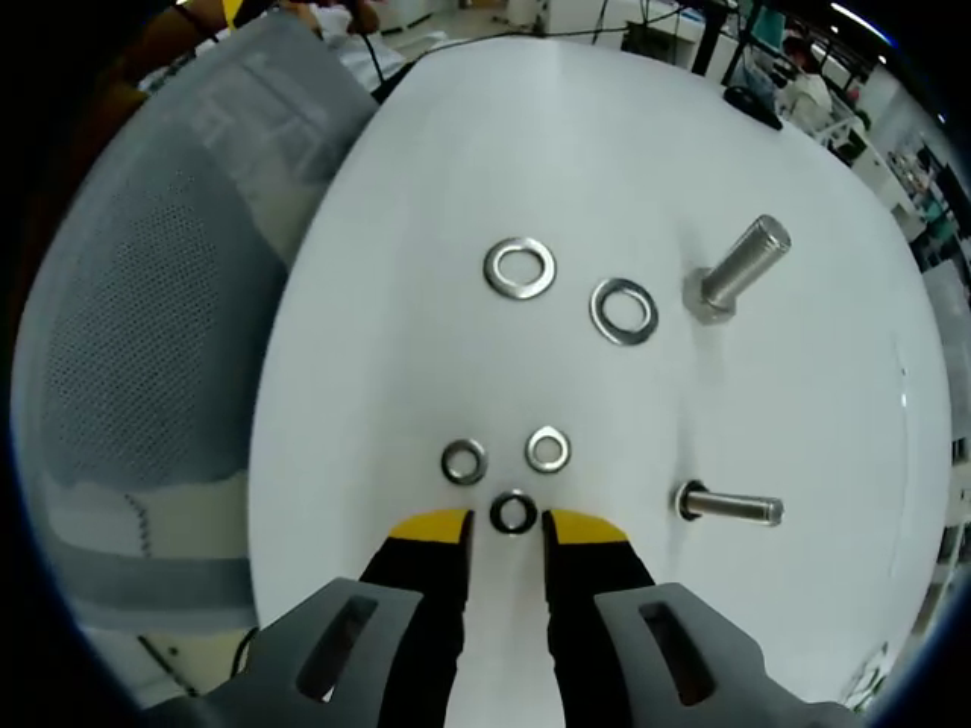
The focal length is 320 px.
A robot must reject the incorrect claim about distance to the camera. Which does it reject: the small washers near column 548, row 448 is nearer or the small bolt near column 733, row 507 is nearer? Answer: the small washers is nearer
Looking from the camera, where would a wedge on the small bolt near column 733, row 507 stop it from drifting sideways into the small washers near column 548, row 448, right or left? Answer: left
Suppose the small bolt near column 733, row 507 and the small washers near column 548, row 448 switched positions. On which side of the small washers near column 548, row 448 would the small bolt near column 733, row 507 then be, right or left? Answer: left
